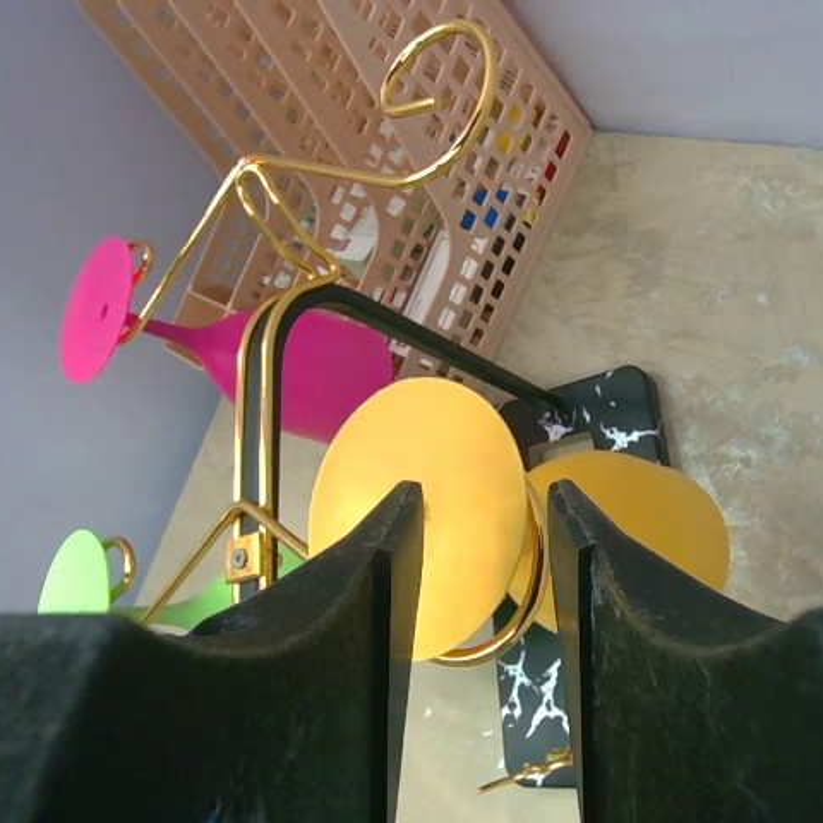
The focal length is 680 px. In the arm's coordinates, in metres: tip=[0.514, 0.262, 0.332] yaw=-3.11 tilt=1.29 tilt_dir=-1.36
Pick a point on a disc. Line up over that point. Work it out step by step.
Disc: pixel (429, 432)
Going straight down, the gripper lands at: (524, 506)
Offset right in the image ≈ -0.026 m
Offset up in the image ≈ 0.023 m
Image right, in the arm's axes = (cos(yaw), sin(yaw)) = (cos(-3.11), sin(-3.11)) = (-1.000, -0.032)
Image up, in the arm's axes = (-sin(yaw), cos(yaw)) = (0.032, -1.000)
Move = offset right × image right + offset up × image up = -0.026 × (-1.000, -0.032) + 0.023 × (0.032, -1.000) = (0.027, -0.022) m
Target = tip + move = (0.514, 0.262) + (0.027, -0.022) = (0.541, 0.240) m
Length of the move = √(0.027² + (-0.022)²) = 0.035 m
Lined up already (within 0.02 m)? 0.035 ≥ 0.02, so no
